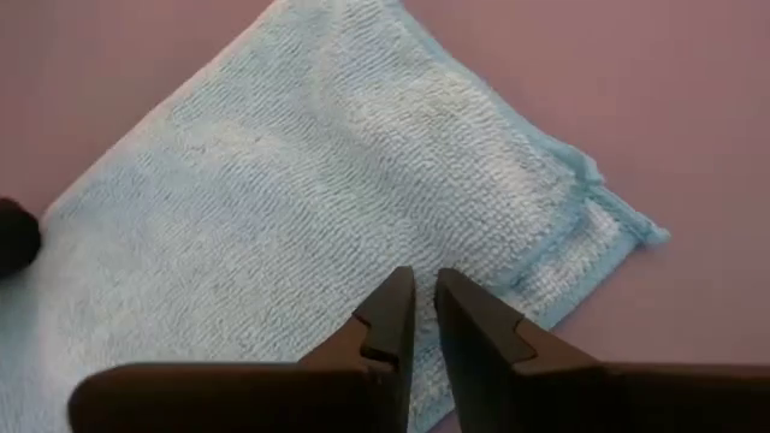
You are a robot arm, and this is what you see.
Q1. Does the end effector need a leftward or rightward shift to align with the light blue towel at (335, 162)? Tell me briefly.
A1. Left, as far as I can tell.

Q2. The light blue towel at (335, 162): still ahead of the fingertips after they advance 60 millimetres in the direction they face?
A2. no

Q3. In the end effector's frame, where vertically is the light blue towel at (335, 162) compared with the gripper's line of pointing? Tell me briefly.
A3. Target offset 27 millimetres up.

